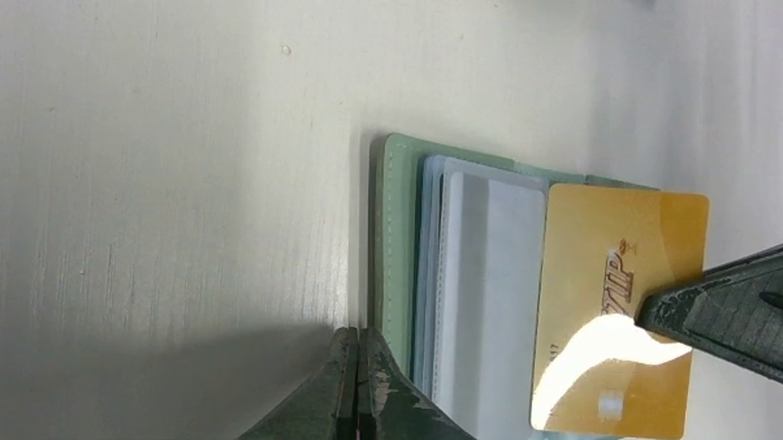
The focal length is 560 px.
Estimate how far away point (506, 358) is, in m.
0.176
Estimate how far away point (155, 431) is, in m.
0.122
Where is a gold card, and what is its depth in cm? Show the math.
Location: (623, 233)
Edges: (607, 434), (630, 189)
Span in the image = √((630 − 607)² + (434 − 189)²) = 246 px
True span ≈ 8.4 cm
Depth = focal length × true span / span in the image = 560 × 8.4 / 246 = 19.1 cm
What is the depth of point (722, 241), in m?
0.304
